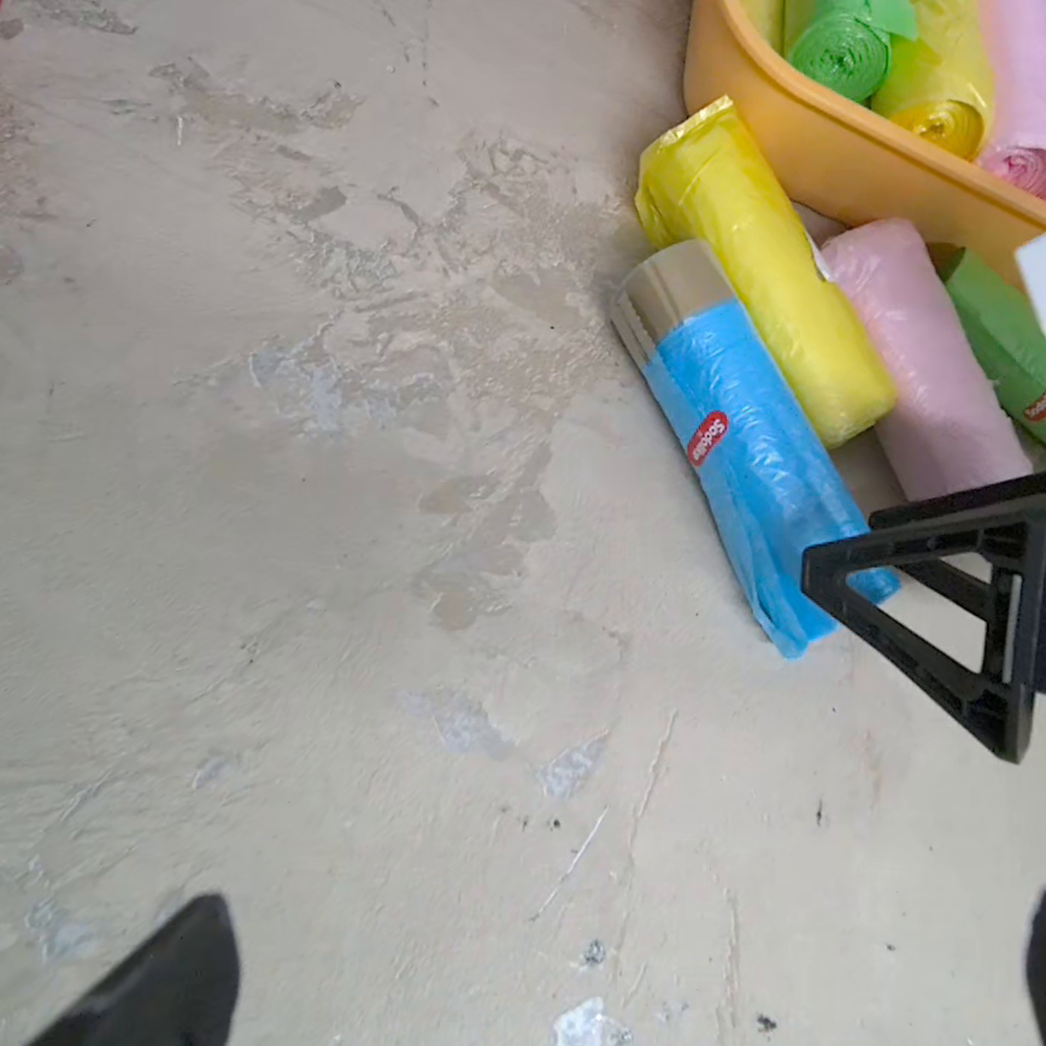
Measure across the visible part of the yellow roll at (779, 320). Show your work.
Actual size ~ 13.6 cm
Opposite edges: (667, 132), (850, 438)
Size in the image = sqrt((850 - 667)**2 + (438 - 132)**2) = 357 px
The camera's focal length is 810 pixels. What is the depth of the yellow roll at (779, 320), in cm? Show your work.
Distance = focal length * actual size / size in the image = 810 * 13.6 / 357 = 30.9 cm
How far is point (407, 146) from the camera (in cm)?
32.4
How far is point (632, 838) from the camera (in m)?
0.267
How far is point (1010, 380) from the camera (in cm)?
36.9
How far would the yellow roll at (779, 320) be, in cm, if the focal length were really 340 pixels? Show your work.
Distance = focal length * actual size / size in the image = 340 * 13.6 / 357 = 13.0 cm
